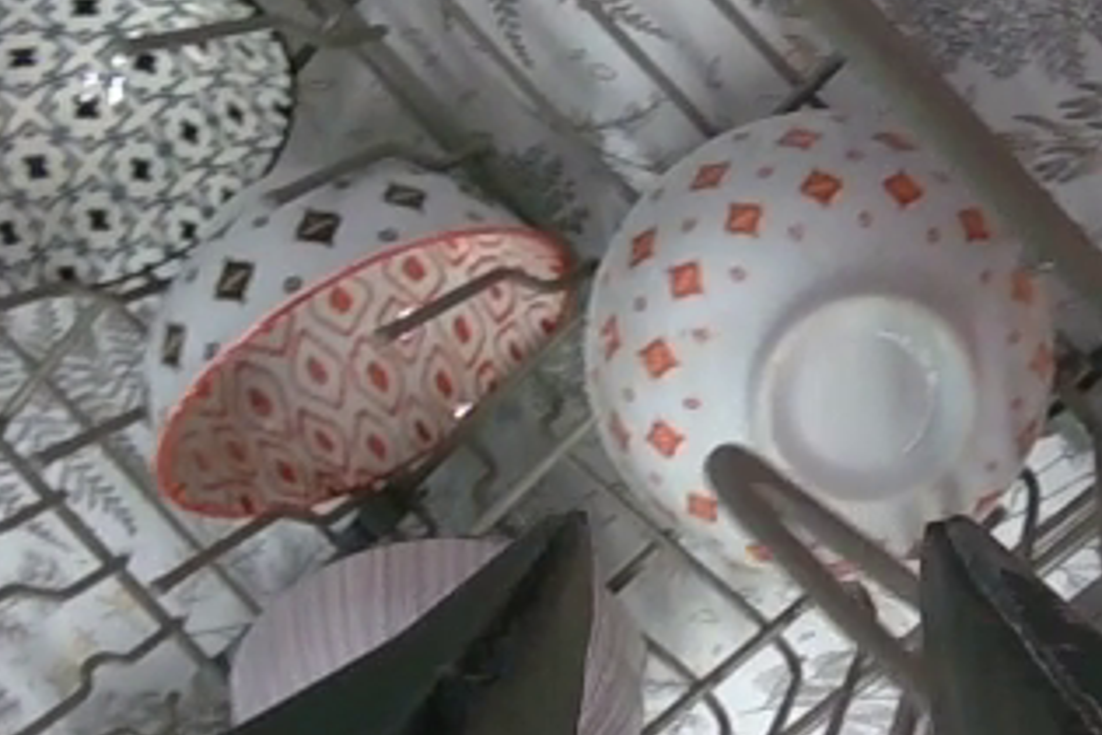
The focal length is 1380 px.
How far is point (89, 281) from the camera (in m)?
0.366
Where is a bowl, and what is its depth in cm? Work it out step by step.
Location: (809, 299)
Endpoints: (649, 189), (973, 514)
Apparent size = √((973 − 649)² + (514 − 189)²) = 459 px
True size ≈ 10.5 cm
Distance from the camera = focal length × true size ÷ apparent size = 1380 × 10.5 ÷ 459 = 31.6 cm
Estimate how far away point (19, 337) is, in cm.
47.3
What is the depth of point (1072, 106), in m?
0.380
